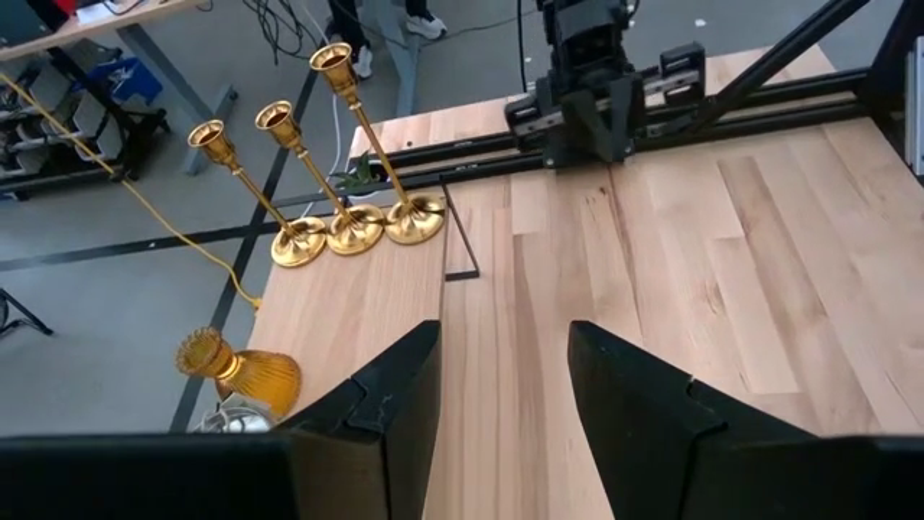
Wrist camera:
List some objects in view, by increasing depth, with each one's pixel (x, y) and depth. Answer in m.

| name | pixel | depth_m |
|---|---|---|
| amber glass vase | [273, 379] | 0.402 |
| gold candlestick holder | [413, 218] | 0.485 |
| gold candlestick holder | [354, 230] | 0.499 |
| gold candlestick holder | [299, 241] | 0.507 |
| blue plastic bin | [137, 80] | 2.771 |

